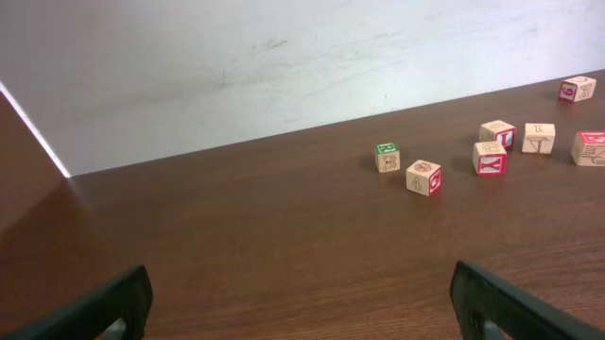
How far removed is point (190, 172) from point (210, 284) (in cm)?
28.9

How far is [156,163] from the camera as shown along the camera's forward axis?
63.0cm

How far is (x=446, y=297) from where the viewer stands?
0.256m

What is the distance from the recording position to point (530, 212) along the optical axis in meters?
0.315

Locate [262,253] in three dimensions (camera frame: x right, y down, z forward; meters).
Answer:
(-0.047, 0.094, 0.347)

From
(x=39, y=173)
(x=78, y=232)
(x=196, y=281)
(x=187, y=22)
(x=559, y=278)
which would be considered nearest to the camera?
(x=559, y=278)

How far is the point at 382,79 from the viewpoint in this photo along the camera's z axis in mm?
577

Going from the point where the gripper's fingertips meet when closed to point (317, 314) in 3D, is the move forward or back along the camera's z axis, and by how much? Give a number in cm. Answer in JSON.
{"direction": "forward", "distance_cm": 17.3}

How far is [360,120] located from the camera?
60.1 centimetres

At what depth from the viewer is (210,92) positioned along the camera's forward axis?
58.2cm

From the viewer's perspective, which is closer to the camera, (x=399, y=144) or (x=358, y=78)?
(x=399, y=144)

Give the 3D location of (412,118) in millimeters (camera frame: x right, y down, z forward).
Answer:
(200, -96, 563)

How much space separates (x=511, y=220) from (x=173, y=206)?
445 mm

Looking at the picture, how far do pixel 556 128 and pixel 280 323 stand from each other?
46.4cm

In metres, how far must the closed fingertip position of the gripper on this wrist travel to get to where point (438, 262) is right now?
0.237

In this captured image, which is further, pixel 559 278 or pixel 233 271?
pixel 233 271

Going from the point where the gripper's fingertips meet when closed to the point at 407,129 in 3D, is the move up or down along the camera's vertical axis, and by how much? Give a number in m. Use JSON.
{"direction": "up", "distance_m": 0.104}

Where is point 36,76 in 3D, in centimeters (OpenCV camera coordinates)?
(-49.2, -17.5, 56.0)

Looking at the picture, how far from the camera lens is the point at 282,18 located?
20.51 inches

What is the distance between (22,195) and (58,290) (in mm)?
318

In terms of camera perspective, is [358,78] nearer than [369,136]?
No

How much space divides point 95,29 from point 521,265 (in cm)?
69.1

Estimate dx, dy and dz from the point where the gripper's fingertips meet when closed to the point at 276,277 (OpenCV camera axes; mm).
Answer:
(-27, 75, 218)

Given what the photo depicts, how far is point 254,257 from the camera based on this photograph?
0.343 meters

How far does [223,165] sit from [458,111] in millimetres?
434

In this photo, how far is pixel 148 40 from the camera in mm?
534

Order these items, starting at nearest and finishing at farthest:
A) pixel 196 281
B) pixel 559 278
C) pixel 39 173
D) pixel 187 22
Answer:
1. pixel 559 278
2. pixel 196 281
3. pixel 187 22
4. pixel 39 173
